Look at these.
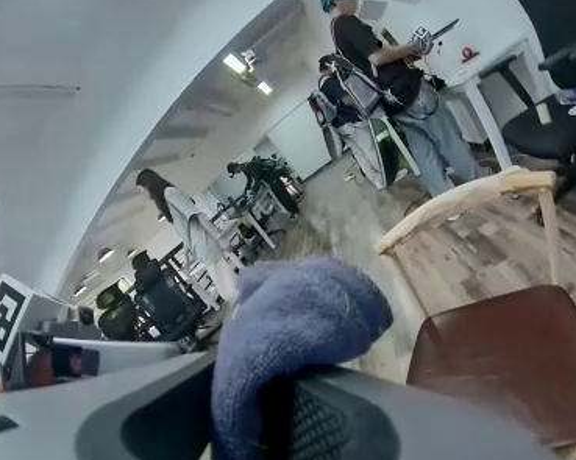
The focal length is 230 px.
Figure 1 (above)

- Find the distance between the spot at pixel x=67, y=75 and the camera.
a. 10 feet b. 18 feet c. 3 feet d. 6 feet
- d
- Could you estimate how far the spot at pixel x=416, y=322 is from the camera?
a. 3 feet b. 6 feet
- a
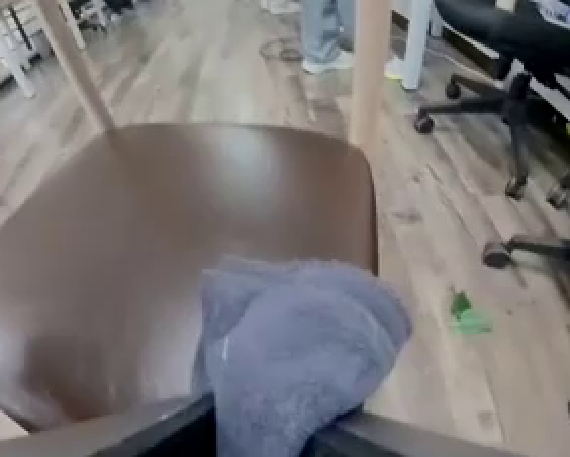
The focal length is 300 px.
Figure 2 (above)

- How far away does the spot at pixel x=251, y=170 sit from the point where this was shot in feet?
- 1 foot
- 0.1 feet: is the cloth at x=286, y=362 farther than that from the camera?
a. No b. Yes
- b
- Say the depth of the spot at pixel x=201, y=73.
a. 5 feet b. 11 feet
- a
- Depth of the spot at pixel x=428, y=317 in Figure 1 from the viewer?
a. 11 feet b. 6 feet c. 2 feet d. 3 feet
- c
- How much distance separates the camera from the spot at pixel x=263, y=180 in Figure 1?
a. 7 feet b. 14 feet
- b
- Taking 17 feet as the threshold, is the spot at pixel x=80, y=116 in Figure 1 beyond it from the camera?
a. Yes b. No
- b
